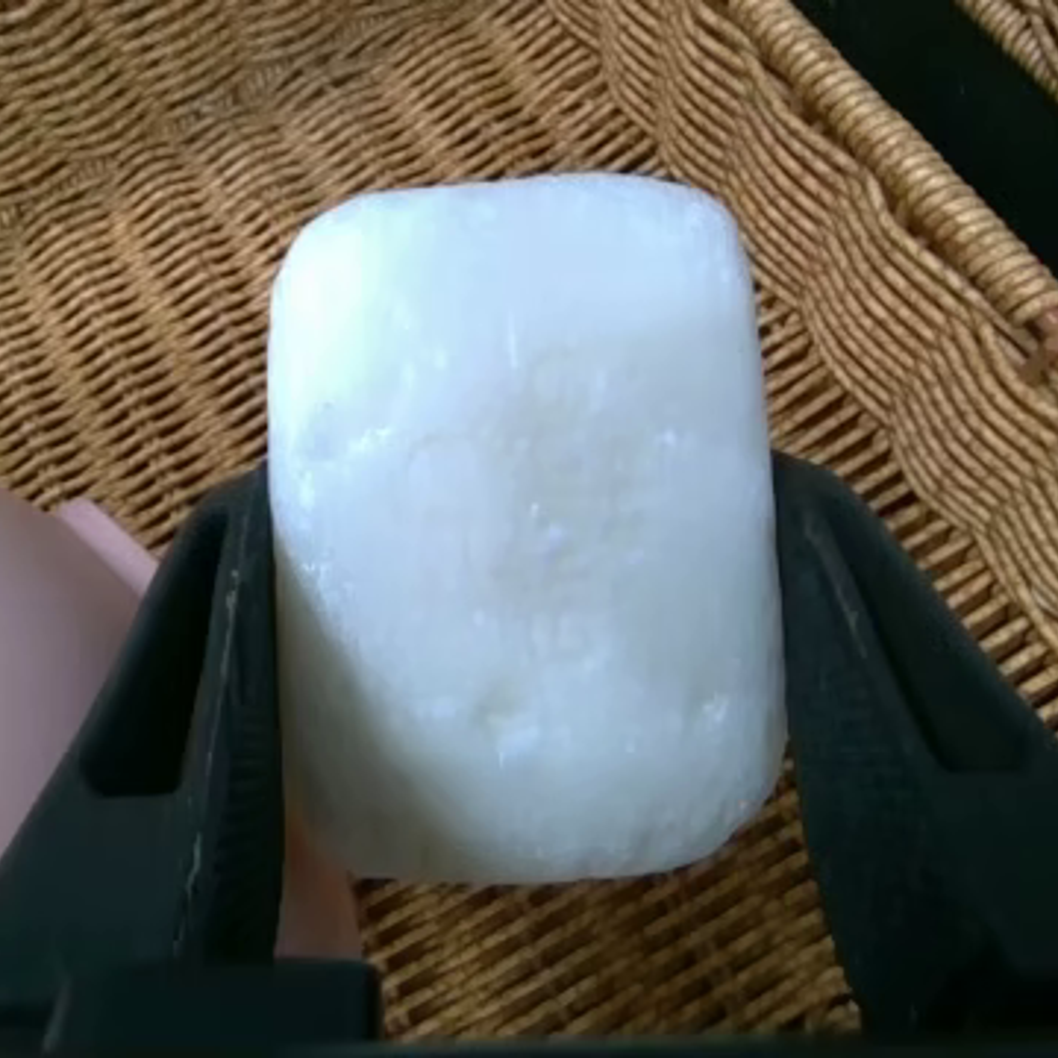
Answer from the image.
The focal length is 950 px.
Does the white soap bar fit in 4.3 cm of space side to side? Nope.
What's the range from the camera to the white soap bar? 11.1 cm.
Longest visible extent of the white soap bar? 8.8 cm.
